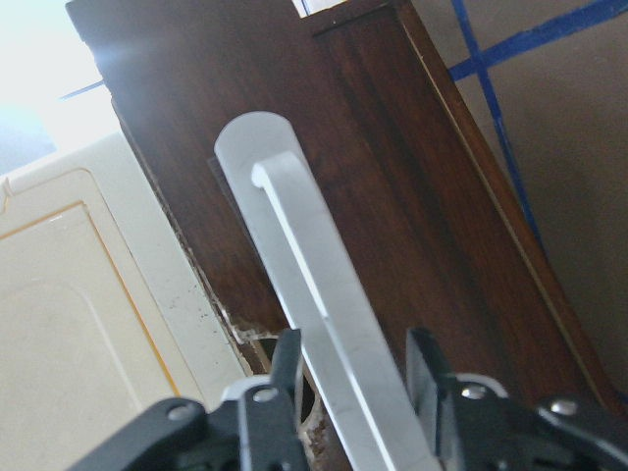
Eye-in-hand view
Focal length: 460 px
less depth (the spot at pixel (x=235, y=408) vs the spot at pixel (x=141, y=302)): the spot at pixel (x=235, y=408)
depth to the spot at pixel (x=309, y=216): 15.4 cm
the spot at pixel (x=342, y=249) depth: 15.4 cm
